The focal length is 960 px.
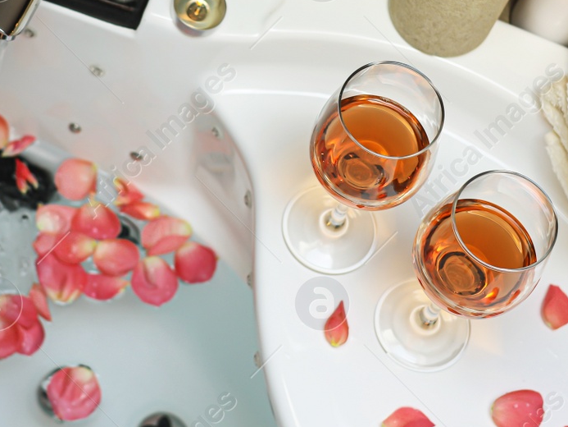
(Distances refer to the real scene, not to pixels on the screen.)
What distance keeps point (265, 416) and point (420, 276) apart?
0.40 meters

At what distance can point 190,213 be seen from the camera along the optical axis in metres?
1.09

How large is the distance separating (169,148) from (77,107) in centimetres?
11

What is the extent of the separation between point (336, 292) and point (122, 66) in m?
0.30

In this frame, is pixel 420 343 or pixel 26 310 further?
pixel 26 310

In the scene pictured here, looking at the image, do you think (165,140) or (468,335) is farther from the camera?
(165,140)

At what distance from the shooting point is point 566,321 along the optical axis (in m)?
0.86

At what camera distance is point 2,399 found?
1094mm

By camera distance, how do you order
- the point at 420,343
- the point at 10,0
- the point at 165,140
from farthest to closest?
1. the point at 165,140
2. the point at 420,343
3. the point at 10,0

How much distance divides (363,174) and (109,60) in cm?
31

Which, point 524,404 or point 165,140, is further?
point 165,140

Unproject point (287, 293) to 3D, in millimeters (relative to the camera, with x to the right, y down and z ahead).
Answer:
(2, 67, 830)

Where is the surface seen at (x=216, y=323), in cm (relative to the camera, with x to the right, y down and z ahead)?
(-8, 13, 112)

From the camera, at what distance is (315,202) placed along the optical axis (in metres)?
0.87

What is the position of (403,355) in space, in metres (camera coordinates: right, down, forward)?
(0.10, 0.12, 0.83)

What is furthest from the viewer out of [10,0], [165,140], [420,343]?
[165,140]

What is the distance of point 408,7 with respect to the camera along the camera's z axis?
846mm

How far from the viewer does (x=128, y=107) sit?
985 millimetres

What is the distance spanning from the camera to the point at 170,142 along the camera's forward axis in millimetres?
1012

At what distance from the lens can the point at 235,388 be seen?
1112 mm

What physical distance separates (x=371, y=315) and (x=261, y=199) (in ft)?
0.45

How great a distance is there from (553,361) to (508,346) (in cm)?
4

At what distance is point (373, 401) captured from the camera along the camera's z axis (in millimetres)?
813
